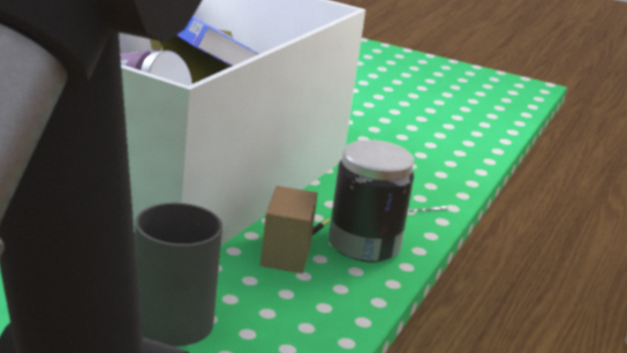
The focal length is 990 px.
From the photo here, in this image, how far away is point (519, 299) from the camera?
250.5 centimetres

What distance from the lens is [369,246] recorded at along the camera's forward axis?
1140 mm

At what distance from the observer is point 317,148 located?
51.51 inches

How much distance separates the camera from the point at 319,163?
4.365 feet

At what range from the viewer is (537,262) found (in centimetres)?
268.6

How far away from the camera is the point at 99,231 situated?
1.638ft

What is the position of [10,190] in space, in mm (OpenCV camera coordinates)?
(-122, 6, 391)

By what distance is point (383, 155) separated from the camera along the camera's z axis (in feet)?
3.73

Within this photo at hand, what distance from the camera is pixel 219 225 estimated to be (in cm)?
95.7

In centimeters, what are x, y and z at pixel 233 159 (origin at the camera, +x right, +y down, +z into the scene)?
(-9.0, -1.9, 111.0)

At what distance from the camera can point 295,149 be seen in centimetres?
124.9
